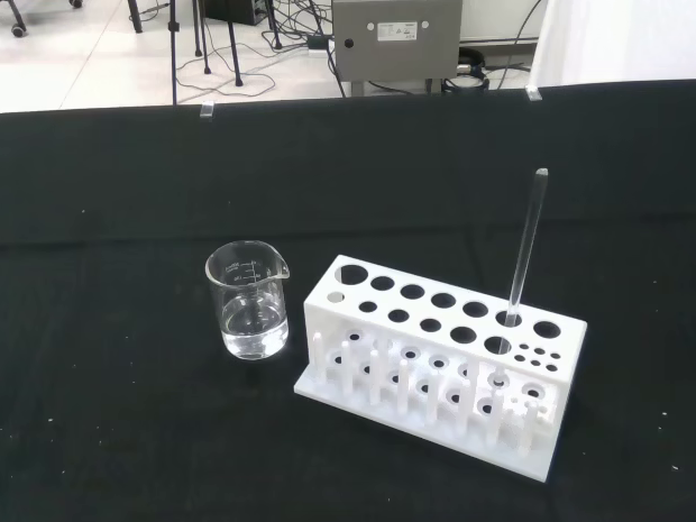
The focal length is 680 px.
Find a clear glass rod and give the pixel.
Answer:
(525, 249)

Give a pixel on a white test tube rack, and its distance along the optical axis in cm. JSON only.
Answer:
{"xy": [443, 360], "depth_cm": 56.7}

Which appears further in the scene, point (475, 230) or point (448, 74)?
point (448, 74)

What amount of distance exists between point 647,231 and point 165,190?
1.938 feet

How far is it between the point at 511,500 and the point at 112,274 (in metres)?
0.48

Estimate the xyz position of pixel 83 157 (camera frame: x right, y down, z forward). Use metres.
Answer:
(-0.363, -0.142, 0.955)

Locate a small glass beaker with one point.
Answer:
(248, 300)

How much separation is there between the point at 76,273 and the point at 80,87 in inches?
88.20

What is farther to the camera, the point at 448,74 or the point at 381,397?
the point at 448,74

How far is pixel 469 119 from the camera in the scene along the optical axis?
100.7 cm

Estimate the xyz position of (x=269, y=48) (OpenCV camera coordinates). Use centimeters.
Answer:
(-34.0, -92.7, 300.3)

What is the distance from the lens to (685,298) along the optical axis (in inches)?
27.89

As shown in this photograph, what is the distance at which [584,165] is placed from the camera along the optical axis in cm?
90.2

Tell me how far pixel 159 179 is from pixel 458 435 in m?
0.54

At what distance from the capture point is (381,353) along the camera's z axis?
59.6 centimetres

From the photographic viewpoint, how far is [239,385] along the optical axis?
640 mm

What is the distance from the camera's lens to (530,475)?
55.6cm

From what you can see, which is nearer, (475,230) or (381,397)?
(381,397)

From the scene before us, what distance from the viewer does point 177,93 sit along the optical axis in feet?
8.83

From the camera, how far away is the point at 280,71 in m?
2.83
